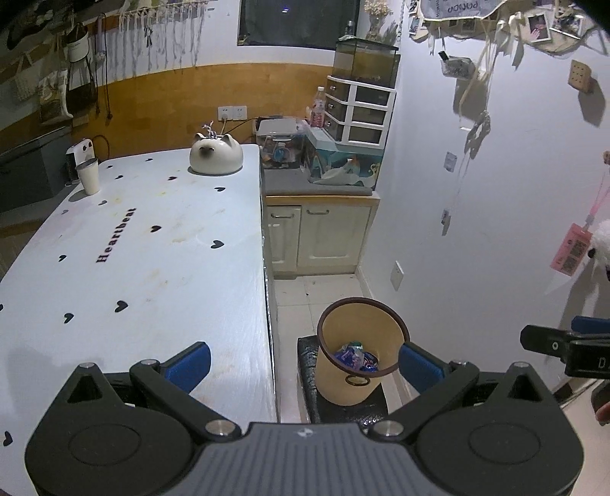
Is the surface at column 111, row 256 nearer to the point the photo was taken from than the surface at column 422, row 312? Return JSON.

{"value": true}

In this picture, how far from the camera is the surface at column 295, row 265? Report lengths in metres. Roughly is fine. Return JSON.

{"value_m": 1.5}

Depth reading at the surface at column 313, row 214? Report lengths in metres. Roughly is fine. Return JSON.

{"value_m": 1.3}

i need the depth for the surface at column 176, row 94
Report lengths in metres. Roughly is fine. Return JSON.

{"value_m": 1.2}

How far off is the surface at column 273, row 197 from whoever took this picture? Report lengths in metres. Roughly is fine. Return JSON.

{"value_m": 1.2}

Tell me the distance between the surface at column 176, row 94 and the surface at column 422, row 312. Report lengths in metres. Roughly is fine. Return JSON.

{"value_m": 1.7}

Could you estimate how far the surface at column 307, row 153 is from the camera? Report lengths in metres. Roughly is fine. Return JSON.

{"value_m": 1.3}

